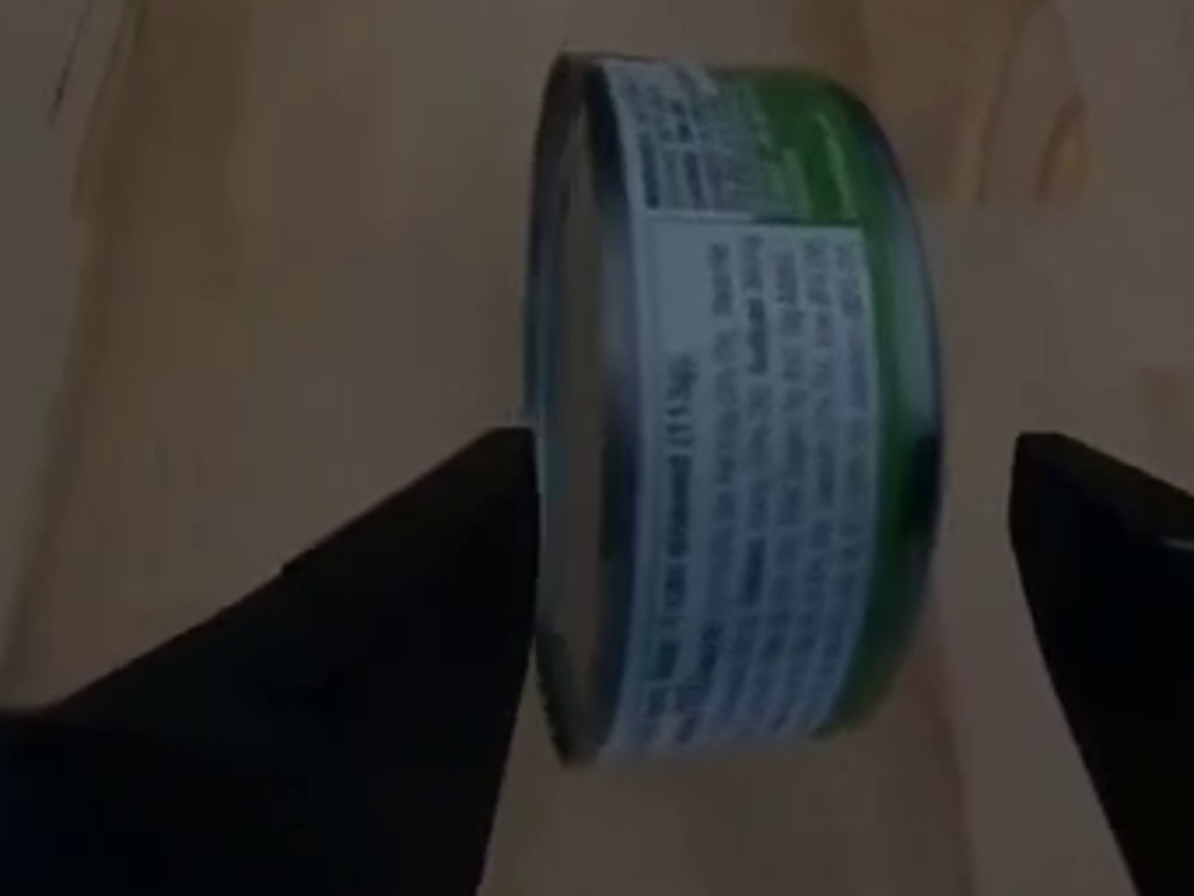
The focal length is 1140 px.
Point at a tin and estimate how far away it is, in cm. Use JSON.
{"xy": [723, 397], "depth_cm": 10.5}
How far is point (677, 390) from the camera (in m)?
0.104
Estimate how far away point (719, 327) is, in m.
0.106
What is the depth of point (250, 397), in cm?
17.8
